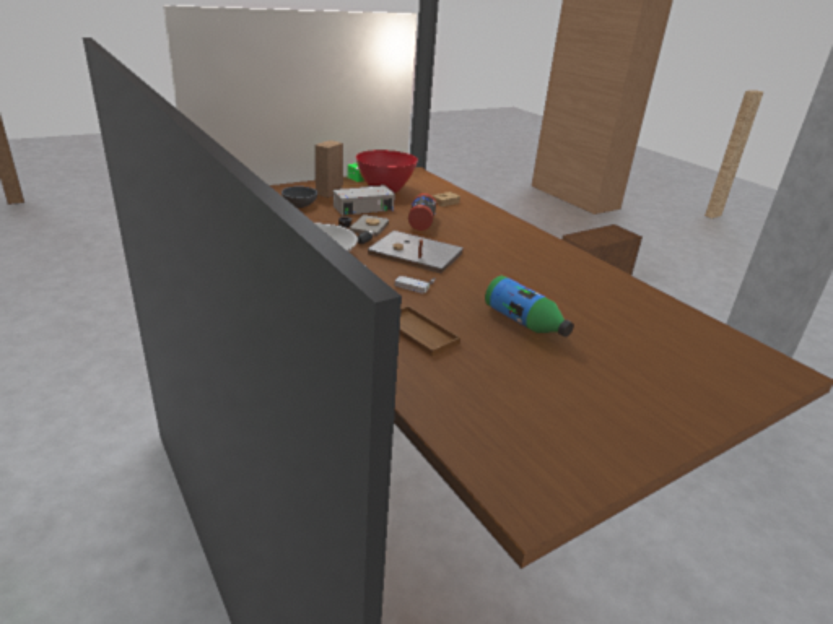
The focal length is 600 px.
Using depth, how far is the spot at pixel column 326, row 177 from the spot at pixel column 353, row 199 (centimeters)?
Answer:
14.7
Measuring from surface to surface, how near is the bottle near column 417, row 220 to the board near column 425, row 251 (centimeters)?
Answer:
6.1
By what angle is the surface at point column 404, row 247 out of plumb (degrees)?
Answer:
87
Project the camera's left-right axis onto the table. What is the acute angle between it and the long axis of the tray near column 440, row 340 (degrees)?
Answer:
48
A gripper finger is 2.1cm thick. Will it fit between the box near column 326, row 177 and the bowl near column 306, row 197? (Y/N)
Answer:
Y.
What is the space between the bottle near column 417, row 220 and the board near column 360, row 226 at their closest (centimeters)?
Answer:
5.3
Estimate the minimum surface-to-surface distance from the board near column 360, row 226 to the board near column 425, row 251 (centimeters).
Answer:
3.2
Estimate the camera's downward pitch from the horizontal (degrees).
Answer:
30
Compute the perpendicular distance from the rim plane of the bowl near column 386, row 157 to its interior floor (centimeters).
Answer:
9.2
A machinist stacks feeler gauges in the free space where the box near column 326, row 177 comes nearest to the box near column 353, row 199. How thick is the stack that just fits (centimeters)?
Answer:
6.9
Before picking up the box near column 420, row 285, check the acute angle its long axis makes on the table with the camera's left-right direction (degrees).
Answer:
23
